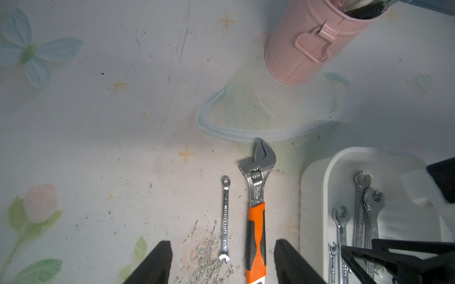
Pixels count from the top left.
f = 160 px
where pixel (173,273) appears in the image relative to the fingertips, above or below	Below.
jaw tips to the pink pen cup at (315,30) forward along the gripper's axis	146 millimetres.
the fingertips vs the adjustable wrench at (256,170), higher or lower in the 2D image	Lower.
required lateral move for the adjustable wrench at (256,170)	Right.
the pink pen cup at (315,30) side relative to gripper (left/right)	Right.
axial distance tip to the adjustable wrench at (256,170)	133 millimetres.
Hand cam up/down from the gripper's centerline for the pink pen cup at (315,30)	Up.
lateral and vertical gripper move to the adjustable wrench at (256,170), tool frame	Right: 49 millimetres, then down: 43 millimetres.
